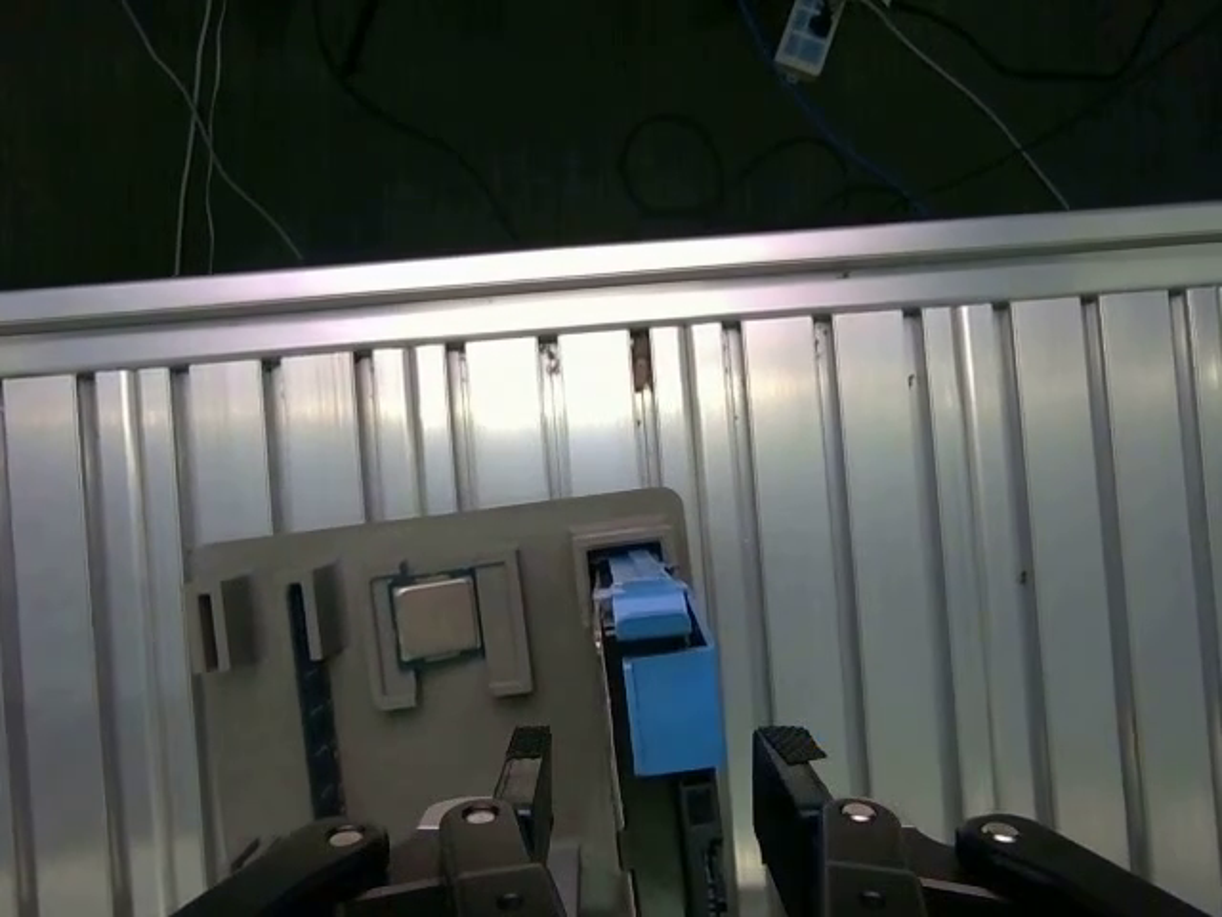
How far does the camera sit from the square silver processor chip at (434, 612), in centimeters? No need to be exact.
31 cm

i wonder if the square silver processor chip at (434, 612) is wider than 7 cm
no

